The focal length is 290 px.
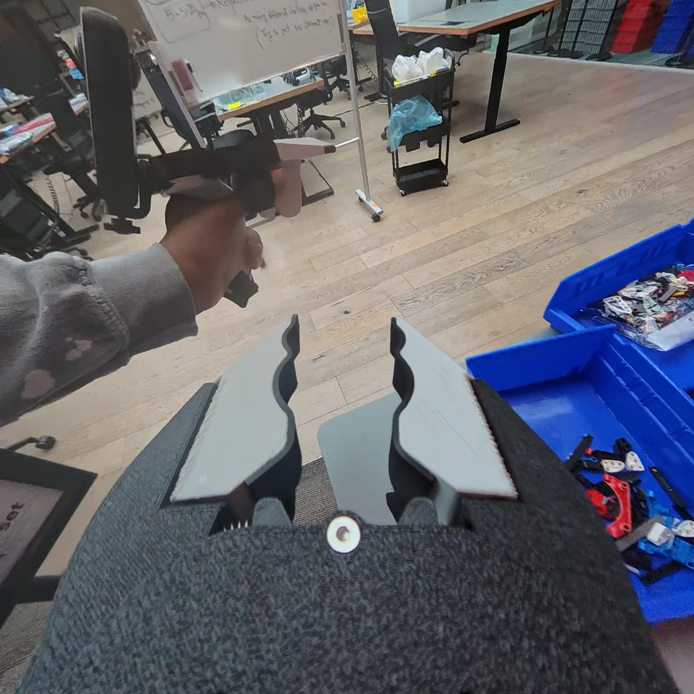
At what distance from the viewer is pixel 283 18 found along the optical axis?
1.42 m

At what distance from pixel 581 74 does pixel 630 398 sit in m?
4.65

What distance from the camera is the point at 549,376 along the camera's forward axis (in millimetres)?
475

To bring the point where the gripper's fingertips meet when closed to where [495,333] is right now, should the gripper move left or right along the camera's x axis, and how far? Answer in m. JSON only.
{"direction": "right", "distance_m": 0.689}

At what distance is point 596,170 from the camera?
2003mm

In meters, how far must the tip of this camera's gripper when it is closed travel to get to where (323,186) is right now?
2.97

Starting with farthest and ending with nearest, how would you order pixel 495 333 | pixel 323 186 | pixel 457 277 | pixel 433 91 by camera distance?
pixel 323 186 > pixel 433 91 > pixel 457 277 > pixel 495 333

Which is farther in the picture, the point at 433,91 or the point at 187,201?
the point at 433,91

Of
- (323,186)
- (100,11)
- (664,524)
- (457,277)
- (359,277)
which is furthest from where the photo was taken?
(323,186)

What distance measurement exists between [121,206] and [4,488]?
1.034ft

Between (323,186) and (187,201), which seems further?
(323,186)

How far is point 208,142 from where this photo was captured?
2.32m

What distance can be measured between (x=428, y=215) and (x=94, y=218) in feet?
12.33

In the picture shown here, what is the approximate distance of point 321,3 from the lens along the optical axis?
1426mm

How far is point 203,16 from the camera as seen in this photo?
4.349 ft

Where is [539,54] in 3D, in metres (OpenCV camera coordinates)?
(2.581, -3.928, 3.904)

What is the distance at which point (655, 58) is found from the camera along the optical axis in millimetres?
3034

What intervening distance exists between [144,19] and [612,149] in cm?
295.3

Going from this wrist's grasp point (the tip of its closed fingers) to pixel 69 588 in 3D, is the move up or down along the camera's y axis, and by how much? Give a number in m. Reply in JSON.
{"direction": "down", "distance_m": 0.054}

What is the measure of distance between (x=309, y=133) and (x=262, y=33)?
258.4 cm

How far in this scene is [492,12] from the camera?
226.9 centimetres

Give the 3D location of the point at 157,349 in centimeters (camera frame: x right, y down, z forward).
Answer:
(-114.8, 1.6, 176.6)

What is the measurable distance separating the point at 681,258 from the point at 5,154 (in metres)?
3.93

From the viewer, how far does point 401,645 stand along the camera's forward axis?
0.04m

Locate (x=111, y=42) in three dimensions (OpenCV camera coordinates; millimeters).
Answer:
(-152, -196, 187)

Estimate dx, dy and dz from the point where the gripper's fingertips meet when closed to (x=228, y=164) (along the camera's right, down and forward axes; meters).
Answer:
(-0.091, -0.126, 0.072)

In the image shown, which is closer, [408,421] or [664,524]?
[408,421]
